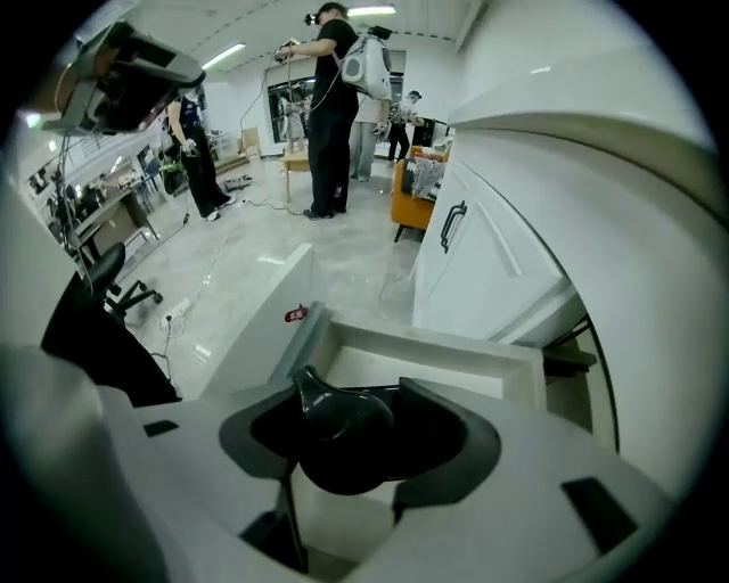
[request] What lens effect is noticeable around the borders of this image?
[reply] Fisheye distortion with dark, rounded corners
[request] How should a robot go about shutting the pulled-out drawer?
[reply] Push its front panel straight in, slowly and evenly, after checking that nothing is in the way.
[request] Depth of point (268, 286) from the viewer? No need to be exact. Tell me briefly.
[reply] Around 0.12m.
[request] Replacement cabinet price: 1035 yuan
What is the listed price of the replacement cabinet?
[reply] 1035 yuan
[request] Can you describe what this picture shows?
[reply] A wide-angle gripper view shows an open drawer in a white cabinet, with several people standing in a bright room with a shiny floor beyond it.
